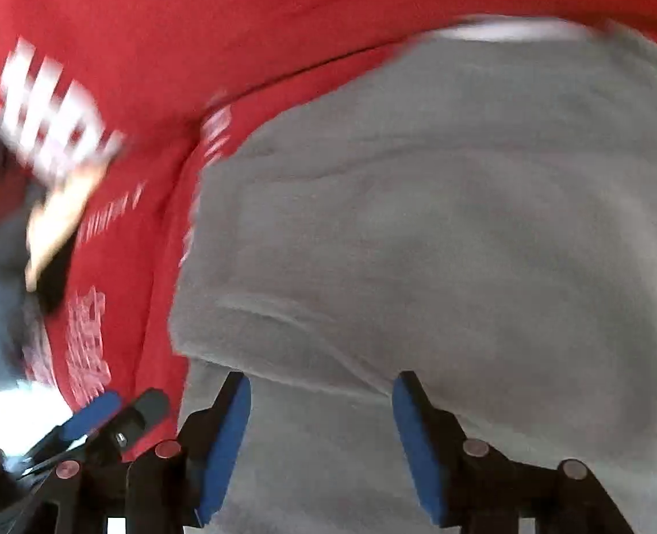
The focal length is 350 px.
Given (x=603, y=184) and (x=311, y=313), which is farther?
(x=311, y=313)

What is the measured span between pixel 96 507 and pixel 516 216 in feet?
0.548

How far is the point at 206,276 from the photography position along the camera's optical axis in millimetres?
209

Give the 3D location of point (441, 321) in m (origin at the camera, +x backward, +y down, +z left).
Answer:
(-0.134, 0.021, -0.045)

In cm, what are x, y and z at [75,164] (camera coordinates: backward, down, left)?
(-50.0, -19.3, 45.1)

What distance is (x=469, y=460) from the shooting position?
0.069 metres

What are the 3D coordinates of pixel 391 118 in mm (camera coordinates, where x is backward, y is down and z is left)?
(-169, -76, -32)

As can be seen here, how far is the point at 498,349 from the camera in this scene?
0.390 ft

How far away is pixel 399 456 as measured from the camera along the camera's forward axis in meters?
0.128

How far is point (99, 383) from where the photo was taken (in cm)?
37.6

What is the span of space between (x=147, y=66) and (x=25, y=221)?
20.48 inches

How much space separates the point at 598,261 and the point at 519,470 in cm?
8.4

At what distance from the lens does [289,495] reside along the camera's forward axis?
15.2 centimetres

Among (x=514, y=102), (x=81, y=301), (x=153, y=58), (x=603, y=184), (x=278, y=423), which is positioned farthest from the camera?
(x=81, y=301)

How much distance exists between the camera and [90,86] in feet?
1.050

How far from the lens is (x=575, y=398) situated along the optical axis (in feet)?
0.318

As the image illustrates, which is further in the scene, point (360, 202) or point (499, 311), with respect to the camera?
point (360, 202)

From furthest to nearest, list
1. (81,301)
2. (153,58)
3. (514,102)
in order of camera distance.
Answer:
(81,301), (153,58), (514,102)

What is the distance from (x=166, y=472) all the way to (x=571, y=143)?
17.9cm

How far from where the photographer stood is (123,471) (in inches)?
2.66

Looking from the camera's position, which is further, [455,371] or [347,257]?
[347,257]

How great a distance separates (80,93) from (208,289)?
374mm

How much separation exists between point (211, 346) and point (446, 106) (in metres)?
0.184
